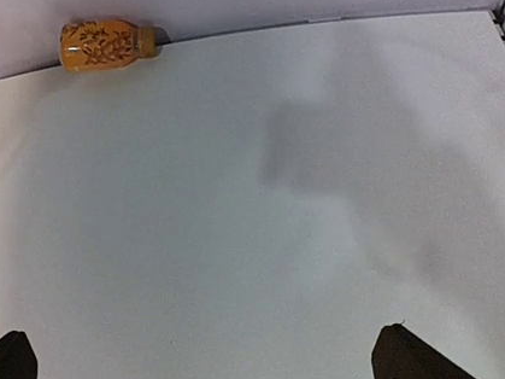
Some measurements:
**For my lab report, what is the width of the bottle located at (x=105, y=45)? A rough figure will do. Don't use digits.**
six centimetres

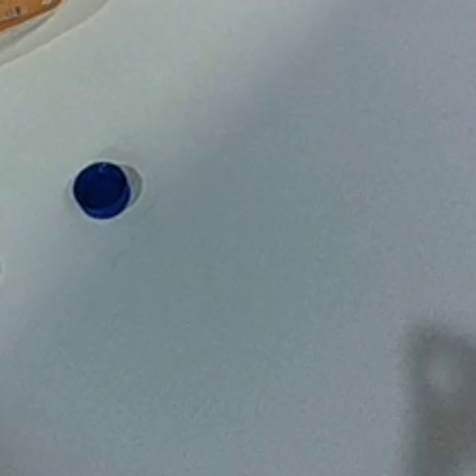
**For my lab report, what is the width of the dark blue cap located at (x=102, y=190)? A rough figure will do. Don't use digits.**
three centimetres

